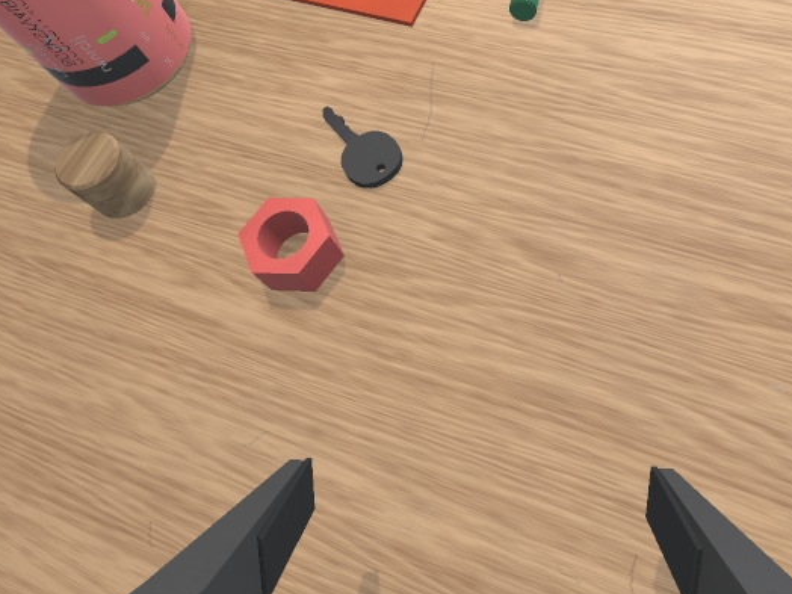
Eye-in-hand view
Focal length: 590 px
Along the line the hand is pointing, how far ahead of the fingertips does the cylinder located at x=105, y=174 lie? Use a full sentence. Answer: Counting only the direction the gripper points, the cylinder located at x=105, y=174 is ahead of the jaw tips by 10.1 centimeters.
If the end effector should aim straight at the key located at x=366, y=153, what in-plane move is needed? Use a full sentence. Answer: You point straight at the key located at x=366, y=153 after moving 4.9 centimeters to the left and 8.8 centimeters up.
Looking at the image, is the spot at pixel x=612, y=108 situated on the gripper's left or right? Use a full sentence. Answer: To reach the spot at pixel x=612, y=108, the hand has to go right.
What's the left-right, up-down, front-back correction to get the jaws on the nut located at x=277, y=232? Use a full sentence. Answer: For the tool tip to get to the nut located at x=277, y=232, move it 8.2 centimeters to the left, 5.7 centimeters up and 9.6 centimeters forward.
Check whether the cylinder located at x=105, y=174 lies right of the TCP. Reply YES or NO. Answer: NO
